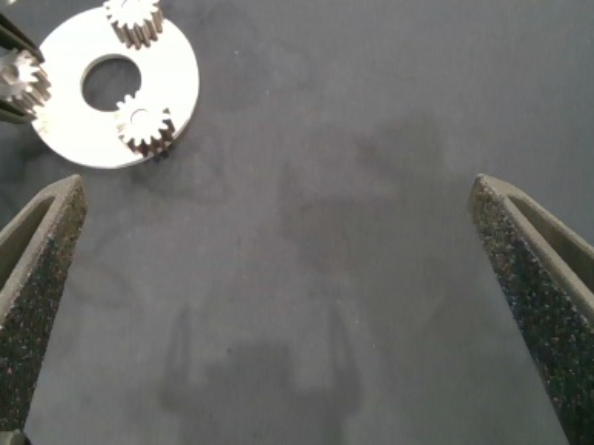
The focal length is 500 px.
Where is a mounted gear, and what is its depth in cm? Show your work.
Location: (143, 126)
Edges: (118, 119), (172, 138)
Size in pixels = √((172 − 118)² + (138 − 119)²) = 57 px
Physical size ≈ 4.0 cm
Depth = focal length × physical size / size in pixels = 500 × 4.0 / 57 = 35.1 cm
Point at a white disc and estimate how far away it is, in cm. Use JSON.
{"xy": [75, 128], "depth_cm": 38.3}
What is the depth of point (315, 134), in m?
0.375
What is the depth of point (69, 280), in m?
0.362
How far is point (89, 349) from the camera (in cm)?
35.2
